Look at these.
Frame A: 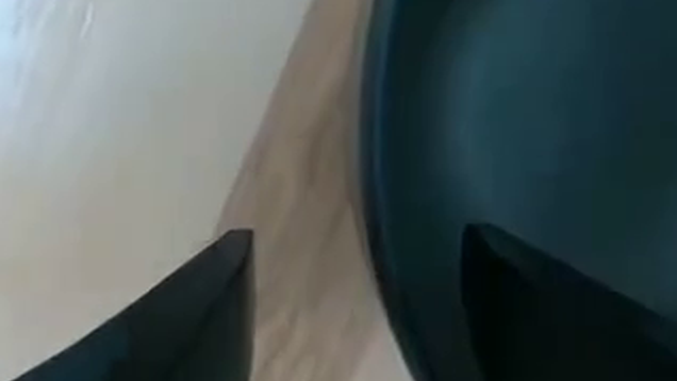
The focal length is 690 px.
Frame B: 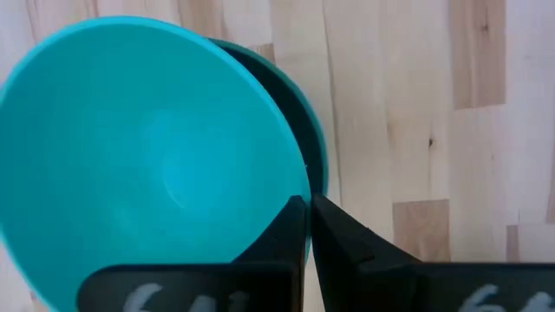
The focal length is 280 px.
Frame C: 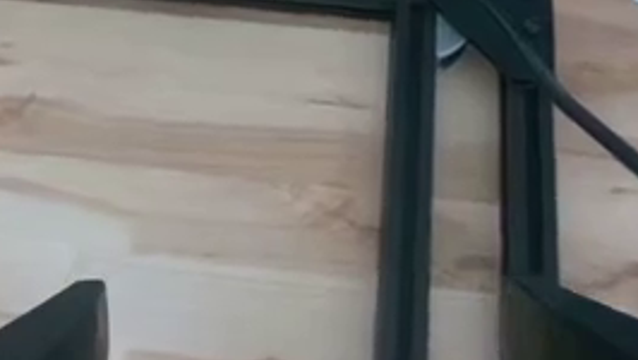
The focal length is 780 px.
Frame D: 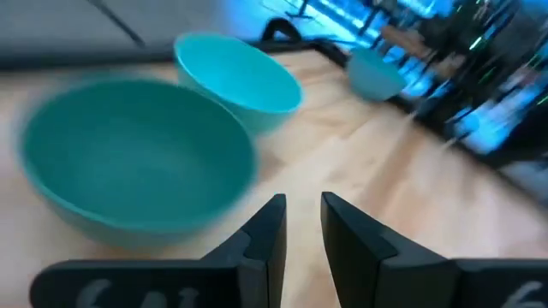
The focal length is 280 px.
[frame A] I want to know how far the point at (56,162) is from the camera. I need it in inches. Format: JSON {"estimate_in": 5.9}
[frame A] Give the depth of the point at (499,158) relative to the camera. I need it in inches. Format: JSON {"estimate_in": 5.9}
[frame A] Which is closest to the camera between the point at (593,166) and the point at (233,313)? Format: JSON {"estimate": "point at (233,313)"}
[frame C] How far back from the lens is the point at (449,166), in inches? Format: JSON {"estimate_in": 15.1}
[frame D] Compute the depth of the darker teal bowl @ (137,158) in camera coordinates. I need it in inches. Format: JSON {"estimate_in": 9.7}
